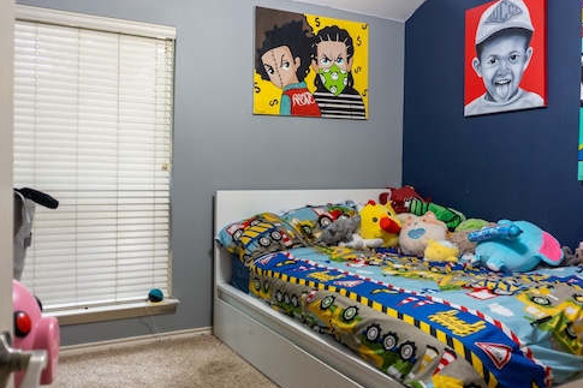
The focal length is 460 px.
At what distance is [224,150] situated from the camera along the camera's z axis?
3.03 metres

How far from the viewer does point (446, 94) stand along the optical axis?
3306 mm

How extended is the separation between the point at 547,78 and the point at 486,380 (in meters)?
1.95

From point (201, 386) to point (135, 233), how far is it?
103cm

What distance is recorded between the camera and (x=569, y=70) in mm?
2555

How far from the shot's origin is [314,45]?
3253 millimetres

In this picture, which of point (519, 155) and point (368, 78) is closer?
point (519, 155)

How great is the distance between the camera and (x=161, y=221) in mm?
2885

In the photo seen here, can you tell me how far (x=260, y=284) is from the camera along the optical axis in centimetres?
245

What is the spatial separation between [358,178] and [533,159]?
120cm

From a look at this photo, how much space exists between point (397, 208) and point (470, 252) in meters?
0.82

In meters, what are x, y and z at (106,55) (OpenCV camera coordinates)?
(-1.10, -0.82, 2.67)

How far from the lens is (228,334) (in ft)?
9.10

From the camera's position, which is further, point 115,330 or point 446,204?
point 446,204

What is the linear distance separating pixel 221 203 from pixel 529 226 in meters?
1.75

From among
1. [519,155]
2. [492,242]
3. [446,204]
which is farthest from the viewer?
[446,204]

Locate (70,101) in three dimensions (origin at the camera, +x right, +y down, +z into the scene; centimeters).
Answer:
(-127, -53, 258)

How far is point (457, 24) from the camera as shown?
3.20 metres

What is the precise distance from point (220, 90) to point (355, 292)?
67.3 inches

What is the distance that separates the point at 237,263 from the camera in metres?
2.83

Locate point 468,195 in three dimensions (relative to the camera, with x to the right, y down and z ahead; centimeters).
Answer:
(119, 1, 319)

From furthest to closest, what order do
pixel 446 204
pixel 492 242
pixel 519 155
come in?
pixel 446 204
pixel 519 155
pixel 492 242
